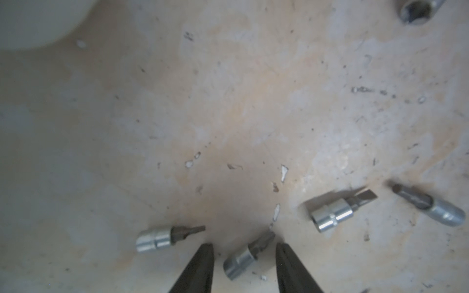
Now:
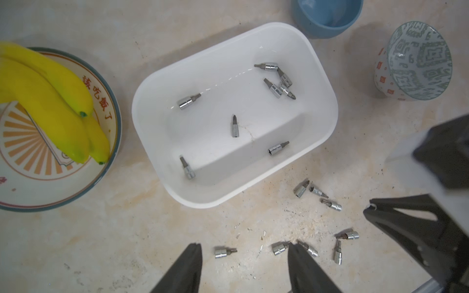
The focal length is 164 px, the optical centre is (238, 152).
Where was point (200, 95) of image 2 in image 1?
out of view
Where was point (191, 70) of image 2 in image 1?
out of view
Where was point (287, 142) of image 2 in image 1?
out of view
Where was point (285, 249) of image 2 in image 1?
[351, 213]
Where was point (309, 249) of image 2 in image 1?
[434, 206]
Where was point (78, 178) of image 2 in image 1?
out of view
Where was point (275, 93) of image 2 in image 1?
out of view
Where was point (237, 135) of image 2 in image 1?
out of view
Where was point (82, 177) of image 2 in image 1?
out of view
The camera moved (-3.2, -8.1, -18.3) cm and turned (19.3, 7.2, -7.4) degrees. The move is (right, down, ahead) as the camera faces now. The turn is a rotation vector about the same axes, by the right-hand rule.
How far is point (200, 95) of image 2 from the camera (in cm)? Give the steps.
In image 1: out of view, so can't triangulate
Estimated depth ~ 25.4 cm
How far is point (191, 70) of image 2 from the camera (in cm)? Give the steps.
In image 1: out of view, so can't triangulate
Estimated depth ~ 20.9 cm
